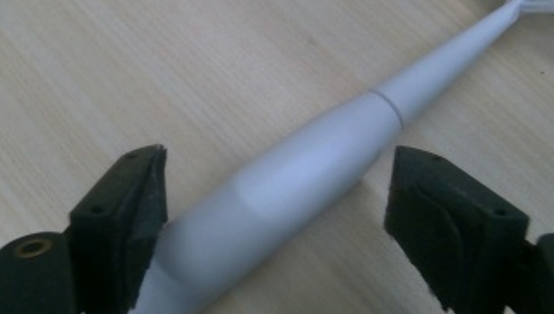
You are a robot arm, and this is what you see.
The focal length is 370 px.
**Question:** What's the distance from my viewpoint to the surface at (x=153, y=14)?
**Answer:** Approximately 13.5 cm.

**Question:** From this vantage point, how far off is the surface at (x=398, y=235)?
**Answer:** About 9.2 cm from the camera.

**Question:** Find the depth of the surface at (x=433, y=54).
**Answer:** The camera is 13.0 cm from the surface at (x=433, y=54).

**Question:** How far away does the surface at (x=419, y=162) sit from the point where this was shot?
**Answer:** Maybe 8.6 cm.

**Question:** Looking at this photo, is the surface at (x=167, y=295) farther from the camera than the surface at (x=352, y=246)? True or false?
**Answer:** False

